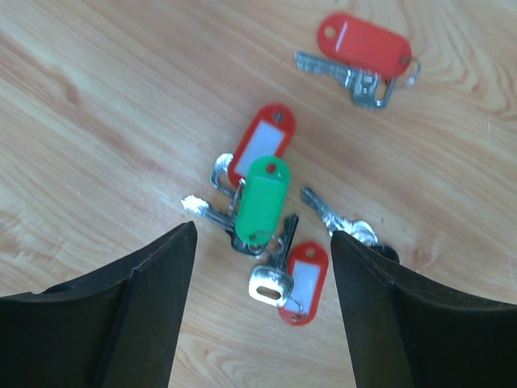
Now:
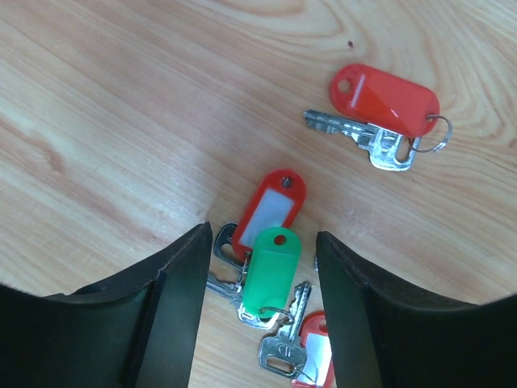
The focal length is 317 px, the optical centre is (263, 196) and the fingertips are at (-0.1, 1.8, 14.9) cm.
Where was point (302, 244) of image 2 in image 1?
[291, 174]
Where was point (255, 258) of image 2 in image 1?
[248, 185]
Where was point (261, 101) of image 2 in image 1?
[257, 43]
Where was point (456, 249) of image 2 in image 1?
[428, 184]
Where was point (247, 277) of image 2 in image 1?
[240, 205]
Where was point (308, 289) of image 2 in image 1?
[295, 219]
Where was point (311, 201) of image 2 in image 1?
[299, 135]
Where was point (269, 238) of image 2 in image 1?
[261, 166]
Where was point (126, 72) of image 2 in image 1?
[140, 14]
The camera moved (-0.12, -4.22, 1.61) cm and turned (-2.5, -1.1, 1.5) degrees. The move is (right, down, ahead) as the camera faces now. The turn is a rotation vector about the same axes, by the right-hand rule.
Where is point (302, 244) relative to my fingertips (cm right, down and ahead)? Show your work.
In image 1: (291, 174)
Lens distortion: small
With the camera's turn undone = (291, 174) rotated by (2.5, 1.1, -1.5) degrees = (296, 159)
Parallax in y = 159 - 244 = -85 px
Pixels from centre = 159 - 196 = -37 px
Depth = (focal length * move down - pixels from centre * move ahead) / parallax = (317 * (-4.22) - (-37) * 1.61) / (-85) = (-1337.74 - (-59.57)) / (-85) = -1278.17 / (-85) = 15.0 cm
Right of the camera = (x - centre x) * depth / focal length = (302 - 263) * 15.0 / 317 = 1.8 cm
Down from the camera = (y - centre y) * depth / focal length = (244 - 196) * 15.0 / 317 = 2.3 cm
Offset = (right, down, depth) - fingertips = (1.8, 2.3, 15.0) - (-0.1, 1.8, 14.9) = (1.9, 0.5, 0.1) cm
Between the fingers? yes
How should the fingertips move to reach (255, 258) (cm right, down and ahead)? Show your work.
In image 1: (248, 185)
Lens distortion: small
With the camera's turn undone = (248, 185) rotated by (2.5, 1.1, -1.5) degrees = (254, 171)
Parallax in y = 171 - 258 = -87 px
Pixels from centre = 171 - 196 = -25 px
Depth = (focal length * move down - pixels from centre * move ahead) / parallax = (317 * (-4.22) - (-25) * 1.61) / (-87) = (-1337.74 - (-40.25)) / (-87) = -1297.49 / (-87) = 14.9 cm
Right of the camera = (x - centre x) * depth / focal length = (255 - 263) * 14.9 / 317 = -0.4 cm
Down from the camera = (y - centre y) * depth / focal length = (258 - 196) * 14.9 / 317 = 2.9 cm
Offset = (right, down, depth) - fingertips = (-0.4, 2.9, 14.9) - (-0.1, 1.8, 14.9) = (-0.3, 1.1, 0.0) cm
Between the fingers? yes
